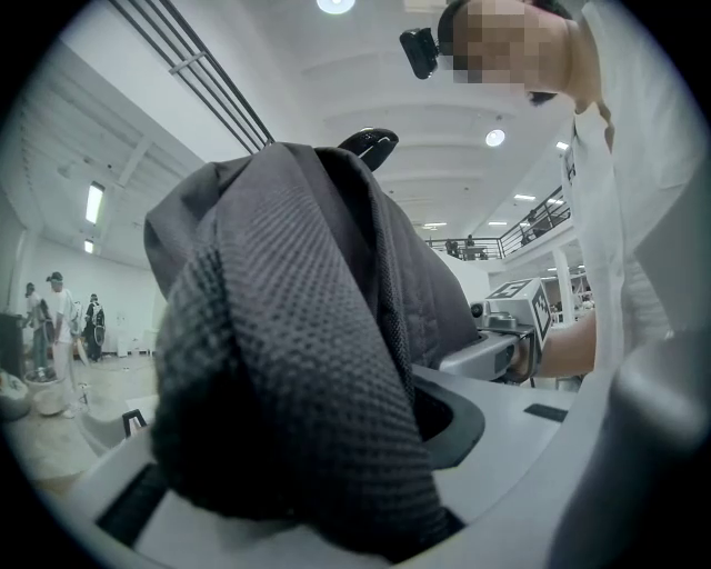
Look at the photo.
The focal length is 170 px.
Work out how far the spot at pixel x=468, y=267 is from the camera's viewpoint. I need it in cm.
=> 394.9 cm
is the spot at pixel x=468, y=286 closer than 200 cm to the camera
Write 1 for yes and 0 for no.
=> 0
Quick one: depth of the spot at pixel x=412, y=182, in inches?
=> 219.0 in
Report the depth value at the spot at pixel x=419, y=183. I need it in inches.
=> 220.0 in
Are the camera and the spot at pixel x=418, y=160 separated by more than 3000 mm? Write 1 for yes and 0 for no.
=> 1
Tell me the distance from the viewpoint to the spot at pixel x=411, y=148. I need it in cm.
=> 424.4 cm
